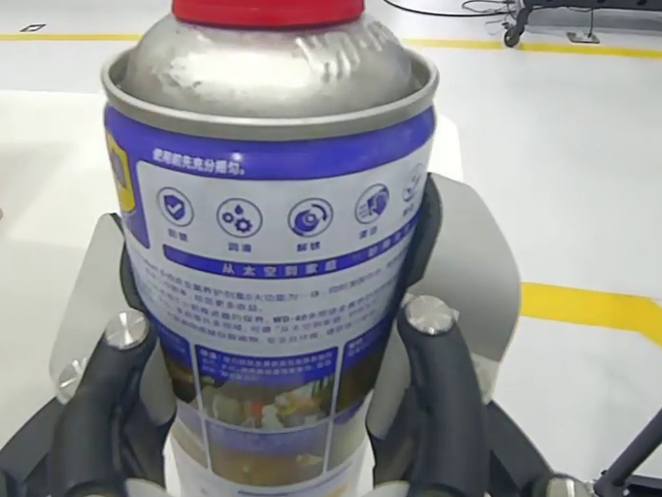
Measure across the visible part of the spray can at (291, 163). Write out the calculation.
True size ≈ 5.5 cm
Endpoints: (112, 163), (426, 163)
Size in the image = 426 - 112 = 314 px
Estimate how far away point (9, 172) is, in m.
0.379
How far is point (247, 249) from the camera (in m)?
0.076
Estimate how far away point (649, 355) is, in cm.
84.1
